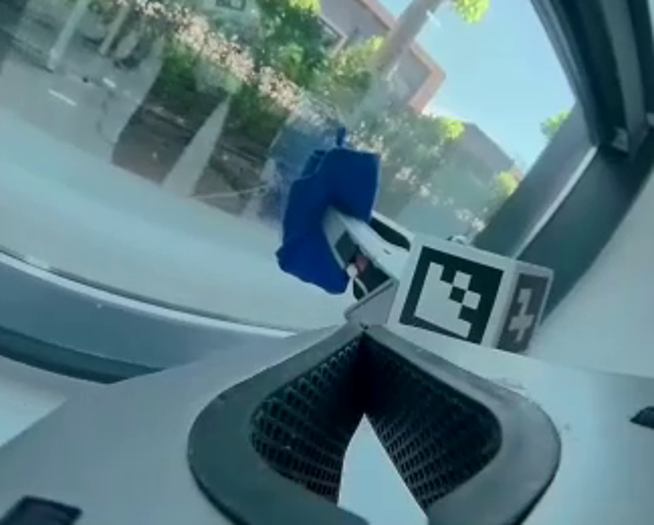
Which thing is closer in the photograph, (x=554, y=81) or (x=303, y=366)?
(x=303, y=366)

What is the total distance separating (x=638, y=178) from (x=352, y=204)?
0.605 m

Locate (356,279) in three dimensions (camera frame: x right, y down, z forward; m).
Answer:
(0.022, 0.014, 0.240)

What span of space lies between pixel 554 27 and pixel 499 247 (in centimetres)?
44.3

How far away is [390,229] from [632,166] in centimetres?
57.1

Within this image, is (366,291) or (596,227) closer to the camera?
(366,291)

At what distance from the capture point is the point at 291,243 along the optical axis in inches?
11.75

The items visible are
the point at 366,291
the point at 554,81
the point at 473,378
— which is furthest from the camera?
the point at 554,81

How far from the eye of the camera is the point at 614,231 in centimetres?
45.5

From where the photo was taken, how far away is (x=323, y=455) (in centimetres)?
9.9

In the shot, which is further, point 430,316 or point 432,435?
point 430,316

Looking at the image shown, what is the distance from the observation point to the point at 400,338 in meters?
0.103

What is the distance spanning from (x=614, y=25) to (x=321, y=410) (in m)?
0.472

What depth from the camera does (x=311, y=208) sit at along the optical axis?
283mm

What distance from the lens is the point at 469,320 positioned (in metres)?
0.162

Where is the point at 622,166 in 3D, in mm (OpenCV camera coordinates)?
(591, -153, 432)

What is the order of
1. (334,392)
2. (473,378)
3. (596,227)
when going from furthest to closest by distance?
(596,227), (334,392), (473,378)

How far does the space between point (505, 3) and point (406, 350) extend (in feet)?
1.363

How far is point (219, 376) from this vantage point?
8.2 centimetres

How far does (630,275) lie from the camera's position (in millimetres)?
430

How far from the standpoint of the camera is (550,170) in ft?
1.734

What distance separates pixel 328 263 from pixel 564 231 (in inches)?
20.89

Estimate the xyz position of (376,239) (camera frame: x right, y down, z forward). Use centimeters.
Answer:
(4.0, -1.8, 24.6)
